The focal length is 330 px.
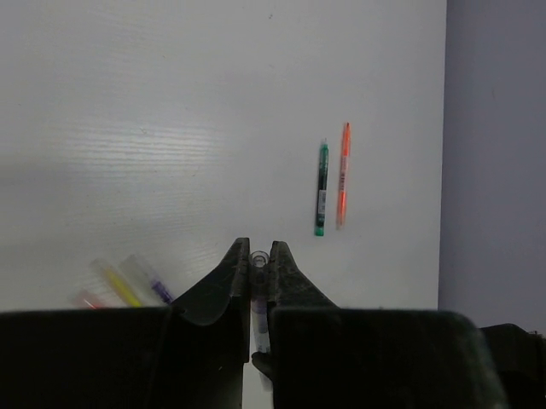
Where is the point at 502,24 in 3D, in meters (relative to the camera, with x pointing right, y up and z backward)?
(0.415, 0.339, -0.604)

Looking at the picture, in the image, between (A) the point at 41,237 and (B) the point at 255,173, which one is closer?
(A) the point at 41,237

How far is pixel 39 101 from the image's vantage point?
0.221m

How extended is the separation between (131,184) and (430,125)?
55.0 centimetres

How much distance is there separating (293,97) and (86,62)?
210 mm

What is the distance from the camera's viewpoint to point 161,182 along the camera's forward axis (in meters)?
0.283

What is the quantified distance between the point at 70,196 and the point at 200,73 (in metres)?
0.151

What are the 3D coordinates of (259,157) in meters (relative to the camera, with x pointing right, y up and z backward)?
(-0.016, 0.055, -0.351)

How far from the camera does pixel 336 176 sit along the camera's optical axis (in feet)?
1.441

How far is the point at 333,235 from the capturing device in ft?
1.458

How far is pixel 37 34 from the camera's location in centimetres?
21.8

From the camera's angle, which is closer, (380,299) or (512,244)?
(380,299)

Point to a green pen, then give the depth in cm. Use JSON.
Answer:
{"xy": [322, 190], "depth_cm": 41.4}

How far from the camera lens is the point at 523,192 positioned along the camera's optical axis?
0.606m

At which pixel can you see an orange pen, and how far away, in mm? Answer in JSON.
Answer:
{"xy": [343, 175], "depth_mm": 446}

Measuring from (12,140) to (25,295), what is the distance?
0.104 meters

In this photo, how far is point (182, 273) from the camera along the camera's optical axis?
0.991 feet

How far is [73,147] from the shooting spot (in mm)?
237

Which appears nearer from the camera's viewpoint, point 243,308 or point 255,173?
point 243,308
